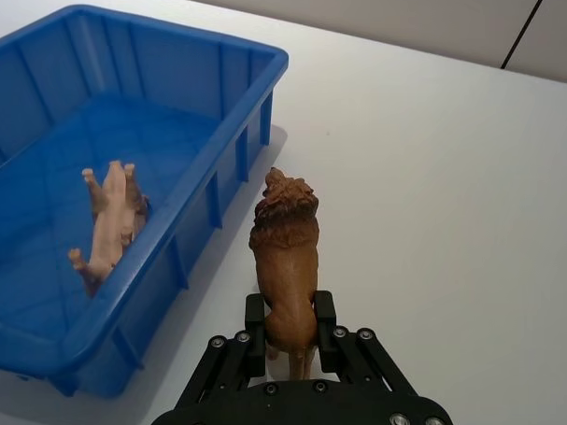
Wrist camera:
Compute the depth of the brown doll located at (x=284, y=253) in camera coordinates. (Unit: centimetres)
16.5
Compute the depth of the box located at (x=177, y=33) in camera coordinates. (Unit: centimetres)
27.1
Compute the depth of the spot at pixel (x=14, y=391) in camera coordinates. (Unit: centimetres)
16.7
